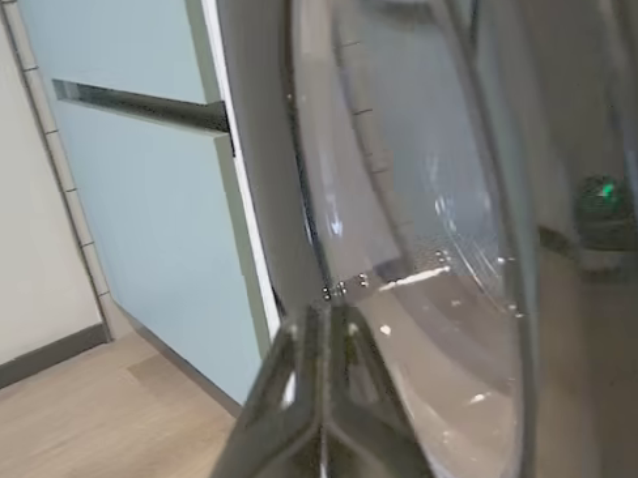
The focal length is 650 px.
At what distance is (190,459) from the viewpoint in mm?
888

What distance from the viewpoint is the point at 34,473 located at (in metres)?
0.90

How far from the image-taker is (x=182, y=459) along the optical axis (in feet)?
2.92

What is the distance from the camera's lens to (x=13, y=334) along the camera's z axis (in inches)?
51.63

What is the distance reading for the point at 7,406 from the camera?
105.7 cm

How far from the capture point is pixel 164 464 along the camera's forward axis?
0.88 meters

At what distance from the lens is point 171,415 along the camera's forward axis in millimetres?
988

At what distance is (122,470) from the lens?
0.88 metres
